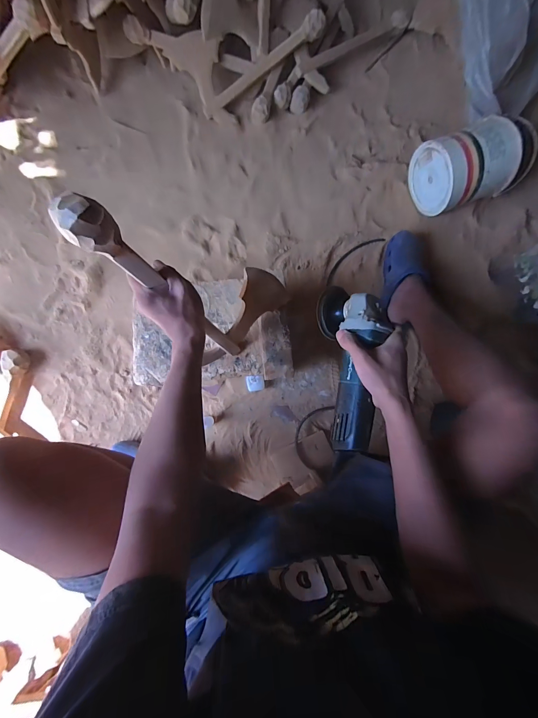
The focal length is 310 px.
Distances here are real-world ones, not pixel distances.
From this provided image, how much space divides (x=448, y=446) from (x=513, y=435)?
0.285 ft

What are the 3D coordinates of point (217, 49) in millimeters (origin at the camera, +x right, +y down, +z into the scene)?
(-134, -810, 805)

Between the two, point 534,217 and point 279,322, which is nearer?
point 279,322

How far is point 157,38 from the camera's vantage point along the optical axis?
0.79 metres

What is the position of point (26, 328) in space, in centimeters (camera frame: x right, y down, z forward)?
(-60.6, -7.7, 76.4)

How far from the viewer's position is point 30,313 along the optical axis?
77.2 cm

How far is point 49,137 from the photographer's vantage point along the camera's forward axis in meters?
0.82

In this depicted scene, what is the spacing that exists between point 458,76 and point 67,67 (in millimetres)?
1107

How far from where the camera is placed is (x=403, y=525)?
0.40 meters

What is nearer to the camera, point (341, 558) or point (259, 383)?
point (341, 558)

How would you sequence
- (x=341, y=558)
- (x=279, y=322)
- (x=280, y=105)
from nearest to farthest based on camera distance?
(x=341, y=558) → (x=279, y=322) → (x=280, y=105)

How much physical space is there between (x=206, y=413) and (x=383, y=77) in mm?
1107

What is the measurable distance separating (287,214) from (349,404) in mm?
609

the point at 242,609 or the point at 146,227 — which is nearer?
the point at 242,609

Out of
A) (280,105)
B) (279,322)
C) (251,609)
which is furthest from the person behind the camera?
(280,105)

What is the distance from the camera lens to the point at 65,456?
39.2cm

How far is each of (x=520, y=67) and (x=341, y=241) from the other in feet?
2.23

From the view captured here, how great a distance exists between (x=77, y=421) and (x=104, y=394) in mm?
88

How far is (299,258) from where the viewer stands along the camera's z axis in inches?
33.47

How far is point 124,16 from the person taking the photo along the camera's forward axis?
0.75m

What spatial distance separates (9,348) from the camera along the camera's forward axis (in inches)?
28.70

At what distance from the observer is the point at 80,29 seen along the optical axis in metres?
0.72

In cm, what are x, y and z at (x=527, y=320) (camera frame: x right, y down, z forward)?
(69.1, -10.3, 82.5)
